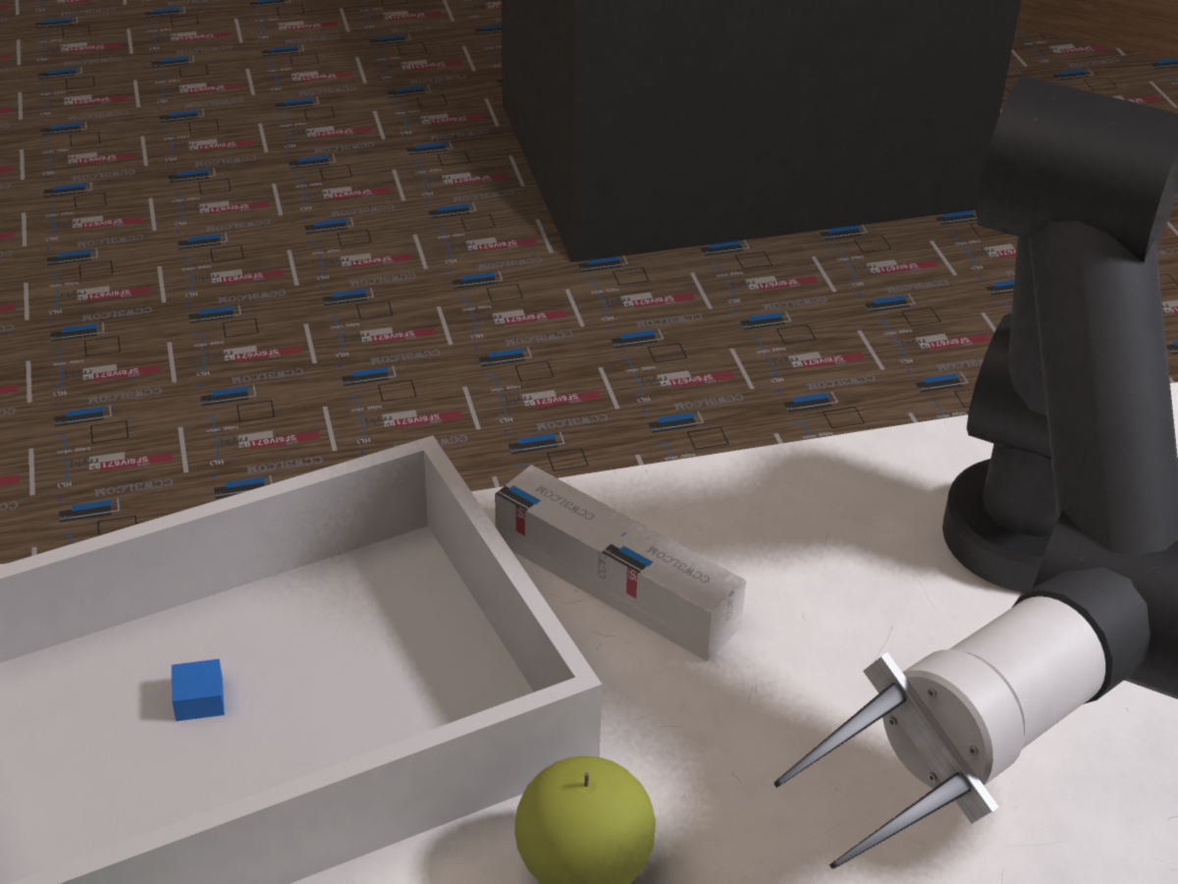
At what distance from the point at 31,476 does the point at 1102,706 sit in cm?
195.0

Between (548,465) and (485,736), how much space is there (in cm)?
171.1

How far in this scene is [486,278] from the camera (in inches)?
123.95

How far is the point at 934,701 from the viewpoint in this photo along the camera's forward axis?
893mm

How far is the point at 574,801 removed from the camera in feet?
3.342

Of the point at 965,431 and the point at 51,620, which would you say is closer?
the point at 51,620

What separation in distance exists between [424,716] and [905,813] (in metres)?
0.392

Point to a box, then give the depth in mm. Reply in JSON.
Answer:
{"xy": [620, 562], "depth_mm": 1208}

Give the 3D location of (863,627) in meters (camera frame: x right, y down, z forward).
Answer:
(0.188, 0.127, 1.232)

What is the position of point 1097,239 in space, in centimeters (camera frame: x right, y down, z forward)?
(27.5, -11.0, 97.3)

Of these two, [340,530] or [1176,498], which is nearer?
[1176,498]

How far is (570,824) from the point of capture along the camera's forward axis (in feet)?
3.322

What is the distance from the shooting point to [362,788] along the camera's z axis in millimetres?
1040

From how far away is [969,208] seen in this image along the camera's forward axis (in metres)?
3.338

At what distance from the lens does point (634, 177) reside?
3.105 m

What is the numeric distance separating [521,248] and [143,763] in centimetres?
217.2

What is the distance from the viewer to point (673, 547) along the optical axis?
1.220 metres

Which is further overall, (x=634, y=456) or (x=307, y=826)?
(x=634, y=456)
